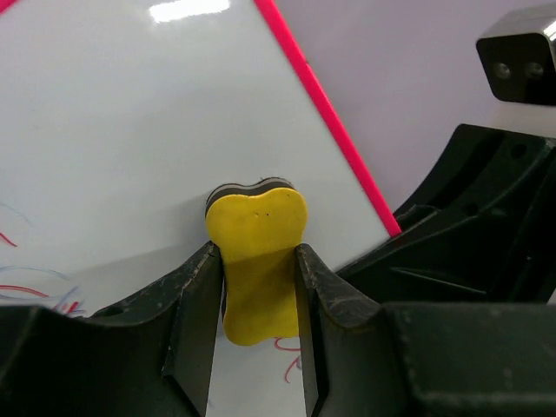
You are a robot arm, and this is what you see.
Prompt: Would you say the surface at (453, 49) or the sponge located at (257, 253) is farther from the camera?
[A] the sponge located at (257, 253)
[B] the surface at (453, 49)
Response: [B] the surface at (453, 49)

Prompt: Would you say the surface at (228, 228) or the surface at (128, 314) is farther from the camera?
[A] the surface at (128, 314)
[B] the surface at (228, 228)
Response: [B] the surface at (228, 228)

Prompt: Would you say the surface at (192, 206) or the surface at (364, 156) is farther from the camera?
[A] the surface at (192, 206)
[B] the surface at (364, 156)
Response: [B] the surface at (364, 156)

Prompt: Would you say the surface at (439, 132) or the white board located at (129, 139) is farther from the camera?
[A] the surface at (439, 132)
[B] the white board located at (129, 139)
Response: [A] the surface at (439, 132)

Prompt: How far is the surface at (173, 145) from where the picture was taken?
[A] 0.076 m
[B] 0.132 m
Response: [B] 0.132 m

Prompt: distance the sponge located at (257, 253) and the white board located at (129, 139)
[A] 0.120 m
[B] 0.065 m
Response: [B] 0.065 m

